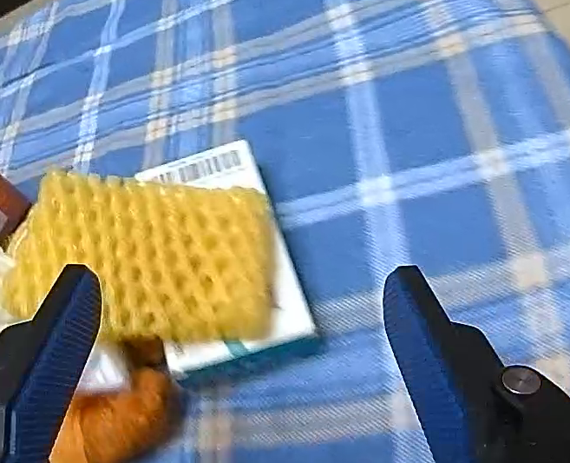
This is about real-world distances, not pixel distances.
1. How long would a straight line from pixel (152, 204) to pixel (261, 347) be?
They're about 5.9 centimetres apart.
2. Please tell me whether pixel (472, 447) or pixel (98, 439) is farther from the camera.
The more distant is pixel (98, 439).
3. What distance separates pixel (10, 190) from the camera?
Roughly 25.6 centimetres.
